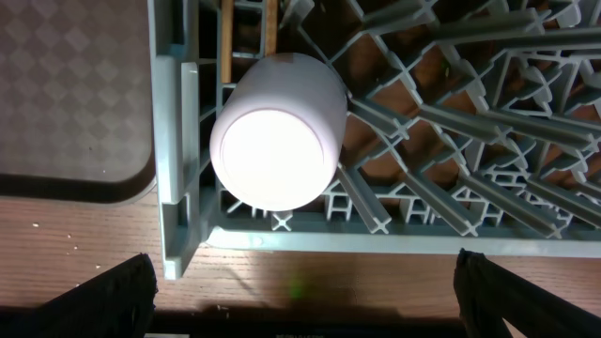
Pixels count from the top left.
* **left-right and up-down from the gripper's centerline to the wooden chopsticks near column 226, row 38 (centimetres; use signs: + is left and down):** [+4, -7]
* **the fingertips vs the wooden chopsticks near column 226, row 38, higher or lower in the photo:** lower
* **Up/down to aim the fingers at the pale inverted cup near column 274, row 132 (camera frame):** up
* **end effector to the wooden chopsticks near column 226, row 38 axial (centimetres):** 13
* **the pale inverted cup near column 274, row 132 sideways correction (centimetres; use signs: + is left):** +1
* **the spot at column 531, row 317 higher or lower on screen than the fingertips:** lower
